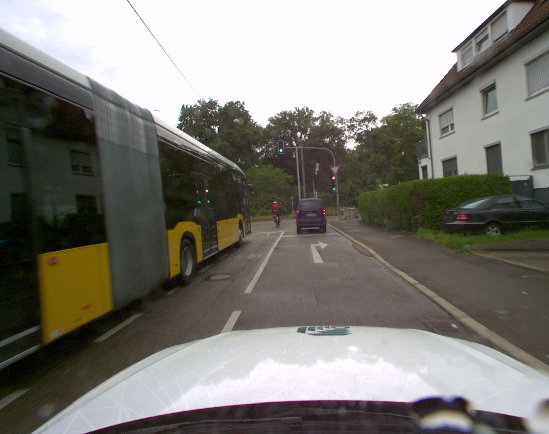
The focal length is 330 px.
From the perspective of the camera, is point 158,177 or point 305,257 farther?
point 305,257

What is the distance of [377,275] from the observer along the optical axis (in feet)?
22.3

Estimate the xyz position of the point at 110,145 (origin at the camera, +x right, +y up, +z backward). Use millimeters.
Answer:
(-2191, 972, -4757)

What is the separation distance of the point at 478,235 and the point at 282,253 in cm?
591

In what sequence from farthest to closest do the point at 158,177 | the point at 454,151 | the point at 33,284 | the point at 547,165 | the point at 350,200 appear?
the point at 350,200 → the point at 454,151 → the point at 547,165 → the point at 158,177 → the point at 33,284

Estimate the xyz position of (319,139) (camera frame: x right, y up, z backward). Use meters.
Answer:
(7.04, 11.48, -47.81)

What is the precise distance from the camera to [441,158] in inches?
745

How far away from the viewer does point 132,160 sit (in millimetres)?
5273

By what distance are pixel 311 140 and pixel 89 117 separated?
46.3 meters

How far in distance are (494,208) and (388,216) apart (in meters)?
5.53

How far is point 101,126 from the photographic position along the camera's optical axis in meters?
4.65

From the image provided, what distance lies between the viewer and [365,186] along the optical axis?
4845cm

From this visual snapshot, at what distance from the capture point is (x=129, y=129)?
17.3 feet

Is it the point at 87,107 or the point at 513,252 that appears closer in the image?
the point at 87,107

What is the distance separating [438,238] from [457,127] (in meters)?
10.3

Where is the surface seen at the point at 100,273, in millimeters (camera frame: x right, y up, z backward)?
(-2079, -668, -4354)

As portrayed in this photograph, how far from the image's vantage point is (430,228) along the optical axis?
11734 mm

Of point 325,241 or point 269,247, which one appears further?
point 325,241

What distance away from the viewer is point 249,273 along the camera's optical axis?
7.55 meters

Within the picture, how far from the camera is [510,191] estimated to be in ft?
37.4

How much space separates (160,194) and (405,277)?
485 centimetres

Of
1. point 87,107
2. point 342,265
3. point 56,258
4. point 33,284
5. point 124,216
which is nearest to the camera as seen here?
point 33,284

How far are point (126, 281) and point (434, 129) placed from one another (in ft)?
66.4
